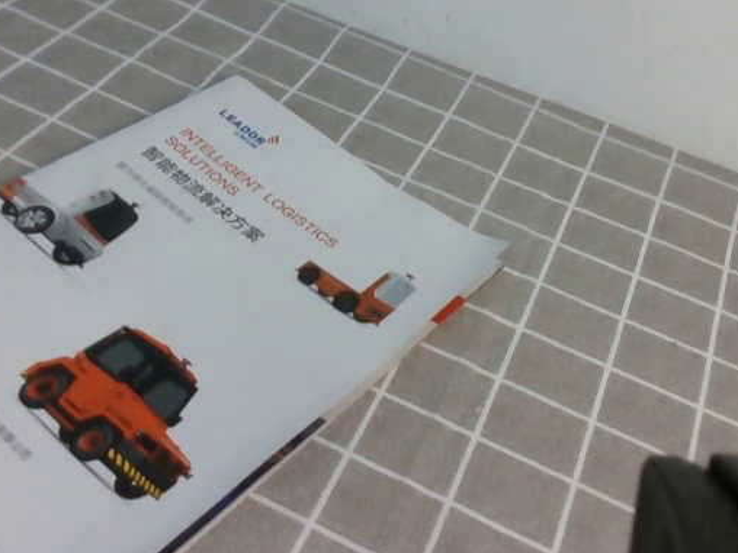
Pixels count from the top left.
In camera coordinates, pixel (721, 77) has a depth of 568 mm.
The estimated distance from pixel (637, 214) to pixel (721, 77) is 103 mm.
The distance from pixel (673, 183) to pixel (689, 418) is 195 mm.
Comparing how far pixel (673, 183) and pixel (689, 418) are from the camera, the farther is pixel (673, 183).
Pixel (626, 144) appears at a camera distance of 607 mm.
